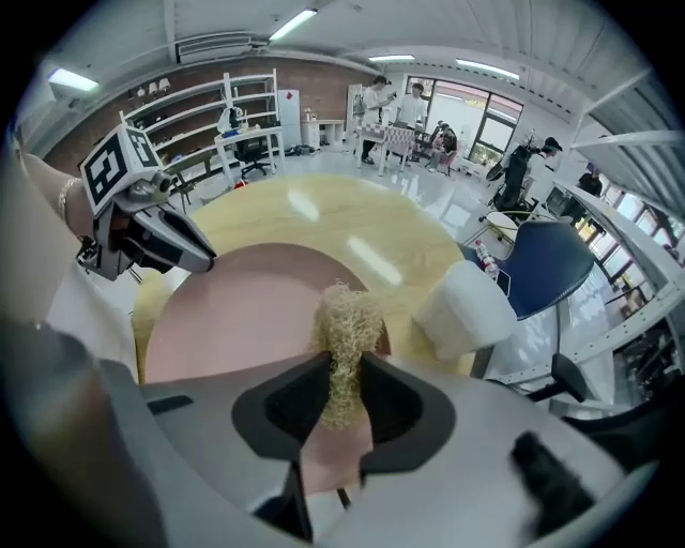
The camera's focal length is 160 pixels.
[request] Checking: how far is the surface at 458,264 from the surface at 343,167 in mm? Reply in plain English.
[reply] The distance from the surface at 458,264 to the surface at 343,167 is 3388 mm.
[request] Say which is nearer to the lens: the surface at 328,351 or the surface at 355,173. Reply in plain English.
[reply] Of the surface at 328,351 and the surface at 355,173, the one in front from the camera's view is the surface at 328,351.
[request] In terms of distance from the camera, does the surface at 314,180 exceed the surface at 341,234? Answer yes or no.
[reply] yes
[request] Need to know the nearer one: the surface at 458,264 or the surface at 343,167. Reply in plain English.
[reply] Comparing how far the surface at 458,264 and the surface at 343,167 are from the camera, the nearer is the surface at 458,264.
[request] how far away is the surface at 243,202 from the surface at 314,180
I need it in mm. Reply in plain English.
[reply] The Euclidean distance from the surface at 314,180 to the surface at 243,202 measures 188 mm.
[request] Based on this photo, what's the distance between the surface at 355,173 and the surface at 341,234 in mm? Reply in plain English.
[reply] The direct distance between the surface at 355,173 and the surface at 341,234 works out to 2935 mm.
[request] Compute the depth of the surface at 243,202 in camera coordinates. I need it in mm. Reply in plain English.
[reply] The camera depth at the surface at 243,202 is 320 mm.
